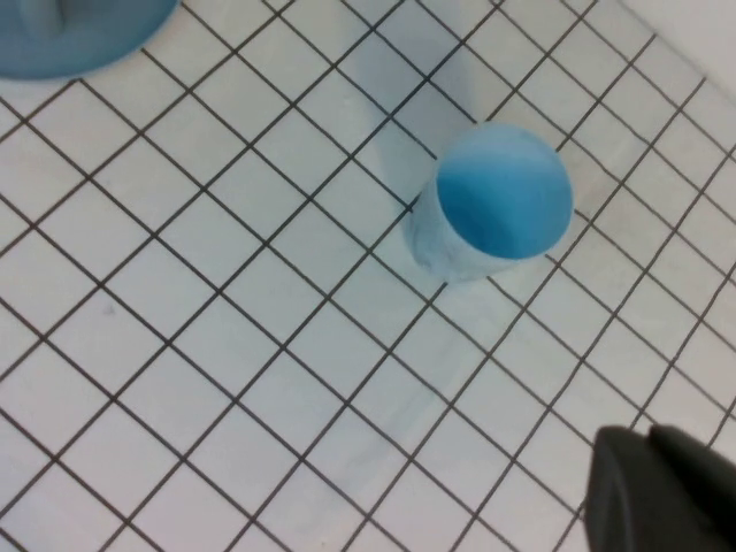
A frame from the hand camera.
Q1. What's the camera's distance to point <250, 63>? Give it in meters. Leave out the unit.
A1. 0.439

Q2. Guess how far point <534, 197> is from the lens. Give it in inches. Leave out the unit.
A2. 15.5

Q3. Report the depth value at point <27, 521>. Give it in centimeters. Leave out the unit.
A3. 35.1

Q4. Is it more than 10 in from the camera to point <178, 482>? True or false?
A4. true

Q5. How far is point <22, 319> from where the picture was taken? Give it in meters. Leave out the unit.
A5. 0.374

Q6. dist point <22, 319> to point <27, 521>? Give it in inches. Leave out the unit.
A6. 4.1

